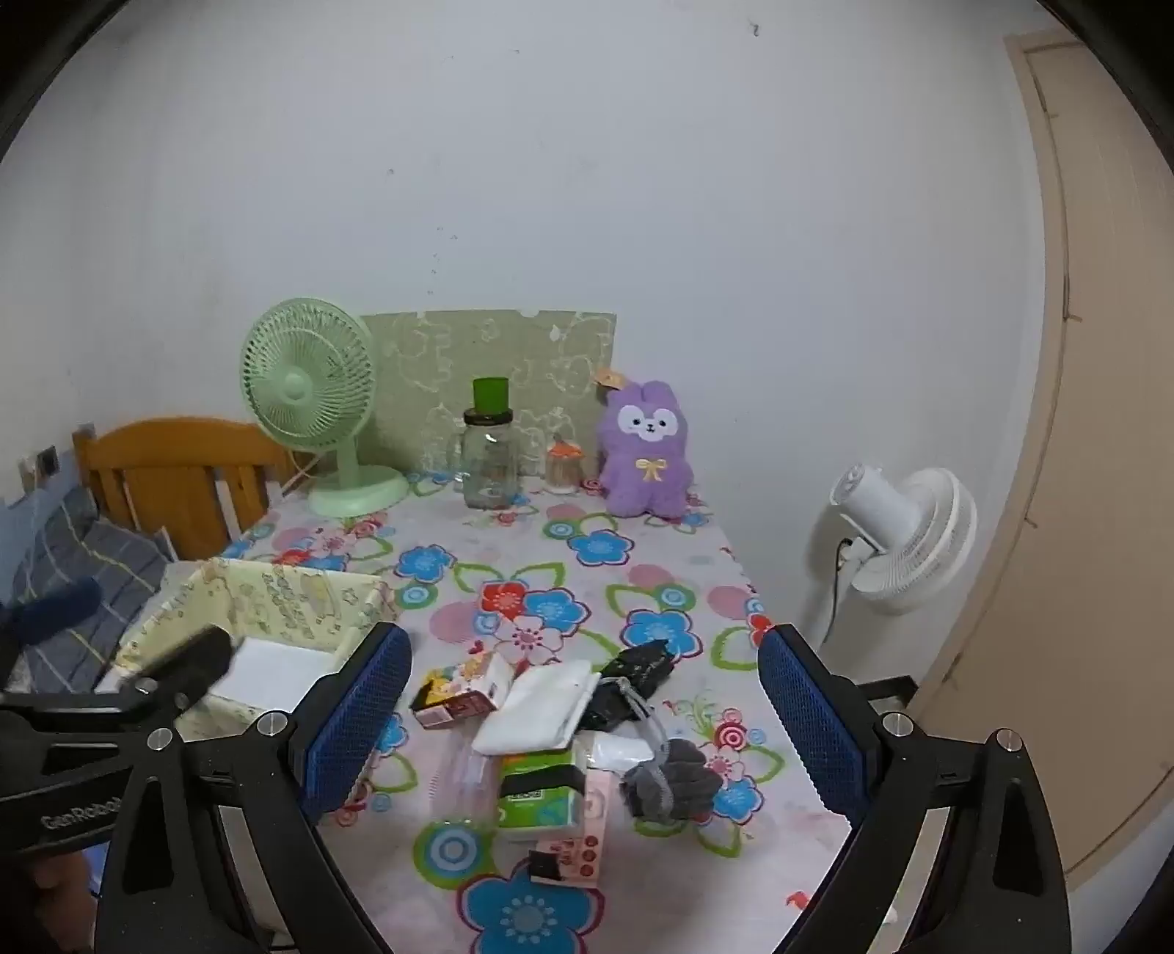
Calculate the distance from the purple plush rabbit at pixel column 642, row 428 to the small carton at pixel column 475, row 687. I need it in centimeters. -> About 46.5 centimeters, straight-line.
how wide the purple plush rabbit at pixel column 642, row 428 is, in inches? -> Just about 4.8 inches.
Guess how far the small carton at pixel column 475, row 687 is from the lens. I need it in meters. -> Looks like 0.286 meters.
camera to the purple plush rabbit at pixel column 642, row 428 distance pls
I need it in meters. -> Estimated at 0.655 meters.
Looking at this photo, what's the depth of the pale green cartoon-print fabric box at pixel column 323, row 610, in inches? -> The depth is 12.9 inches.
